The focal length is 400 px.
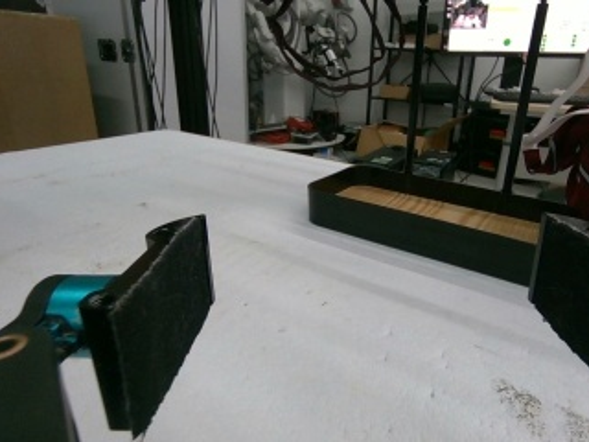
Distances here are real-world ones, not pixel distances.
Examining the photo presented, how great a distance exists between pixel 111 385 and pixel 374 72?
11.101ft

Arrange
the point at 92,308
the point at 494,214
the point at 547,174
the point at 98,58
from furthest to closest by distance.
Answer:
the point at 98,58 → the point at 494,214 → the point at 547,174 → the point at 92,308

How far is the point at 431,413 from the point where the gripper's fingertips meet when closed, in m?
0.093

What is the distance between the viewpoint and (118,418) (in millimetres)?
68

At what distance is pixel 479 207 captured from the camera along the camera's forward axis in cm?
33.7

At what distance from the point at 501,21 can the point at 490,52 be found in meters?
0.114

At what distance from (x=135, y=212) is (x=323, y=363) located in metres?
0.243

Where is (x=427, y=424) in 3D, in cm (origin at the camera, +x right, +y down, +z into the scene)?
(5.3, 8.0, 15.3)

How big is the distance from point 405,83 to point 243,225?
116.04 inches

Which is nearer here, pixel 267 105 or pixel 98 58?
pixel 98 58

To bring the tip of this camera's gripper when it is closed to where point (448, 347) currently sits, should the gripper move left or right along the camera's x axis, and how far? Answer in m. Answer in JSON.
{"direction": "right", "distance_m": 0.058}

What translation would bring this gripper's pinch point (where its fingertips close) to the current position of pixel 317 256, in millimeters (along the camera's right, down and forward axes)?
(-2, 19, 171)

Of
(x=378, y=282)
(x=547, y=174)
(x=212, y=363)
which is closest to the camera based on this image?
(x=212, y=363)

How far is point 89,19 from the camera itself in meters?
2.065

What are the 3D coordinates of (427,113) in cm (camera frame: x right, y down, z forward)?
(99.1, -79.9, 288.6)

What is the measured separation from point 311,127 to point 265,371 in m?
2.893

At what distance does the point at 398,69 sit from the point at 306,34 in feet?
2.625

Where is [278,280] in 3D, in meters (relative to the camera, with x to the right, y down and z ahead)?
(-0.009, 0.037, 0.253)

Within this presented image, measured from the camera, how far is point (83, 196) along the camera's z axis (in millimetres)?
401

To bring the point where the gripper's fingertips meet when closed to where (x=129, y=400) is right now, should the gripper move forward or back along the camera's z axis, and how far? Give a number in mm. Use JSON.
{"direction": "back", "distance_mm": 44}

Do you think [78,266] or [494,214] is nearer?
[78,266]

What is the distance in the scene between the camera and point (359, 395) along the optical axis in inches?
6.59

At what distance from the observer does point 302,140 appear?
2913 millimetres

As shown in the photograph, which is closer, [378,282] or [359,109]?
[378,282]

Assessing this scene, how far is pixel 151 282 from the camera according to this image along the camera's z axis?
7.4cm

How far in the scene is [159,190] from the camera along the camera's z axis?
0.417 m

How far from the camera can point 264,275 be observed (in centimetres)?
26.0
